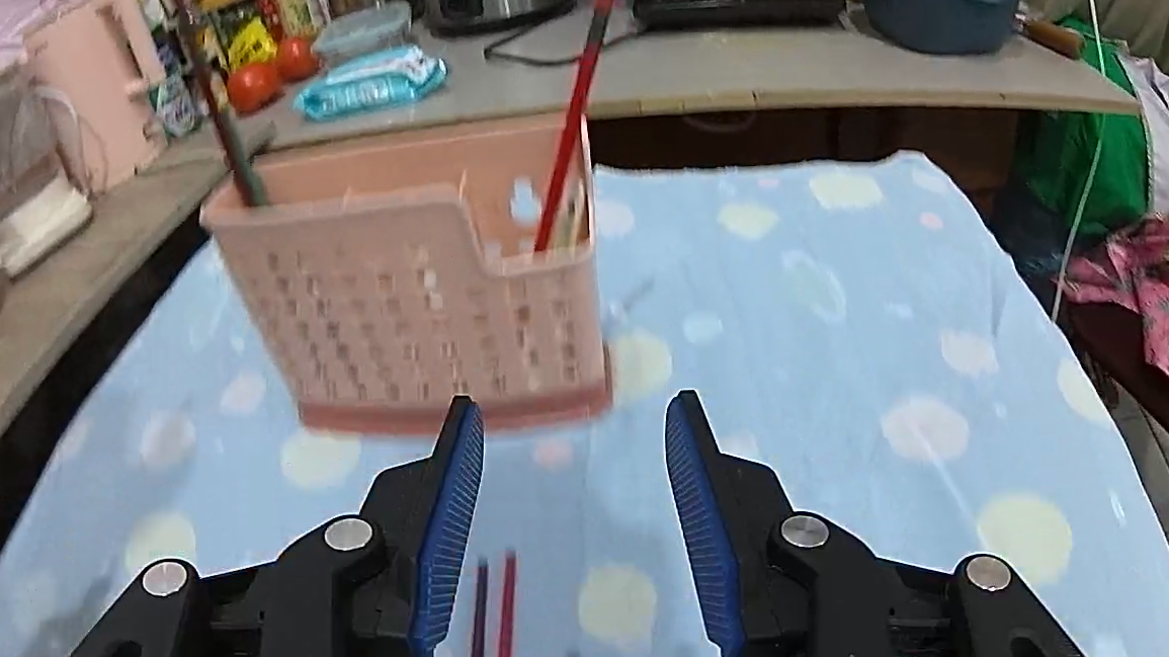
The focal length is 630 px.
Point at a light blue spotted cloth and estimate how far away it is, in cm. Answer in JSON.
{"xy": [848, 321], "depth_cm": 35.5}
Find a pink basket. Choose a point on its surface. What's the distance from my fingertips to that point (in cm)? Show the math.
Where the fingertips would meet: at (579, 432), depth ≈ 12.9 cm
Pink basket: at (393, 284), depth ≈ 27.4 cm
Forward = object depth - fingertip depth = 27.4 - 12.9 = 14.5 cm
Right of the fingertips ≈ -8.2 cm
Down from the fingertips ≈ -2.5 cm
Distance = √(forward² + right² + down²) = √(14.5² + (-8.2)² + (-2.5)²) = 16.8 cm
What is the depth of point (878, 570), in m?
0.07
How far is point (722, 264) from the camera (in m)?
0.42
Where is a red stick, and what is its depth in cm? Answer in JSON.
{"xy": [510, 568], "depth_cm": 25.8}
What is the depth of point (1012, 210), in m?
0.75
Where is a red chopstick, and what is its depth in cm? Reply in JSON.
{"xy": [578, 92], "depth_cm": 28.8}
